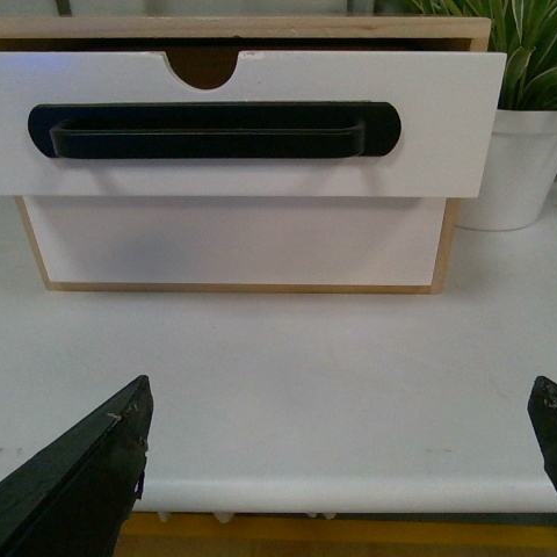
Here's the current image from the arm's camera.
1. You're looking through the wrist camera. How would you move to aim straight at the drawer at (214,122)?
0.053 meters to the left, 0.020 meters up
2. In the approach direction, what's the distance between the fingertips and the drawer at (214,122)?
0.190 meters
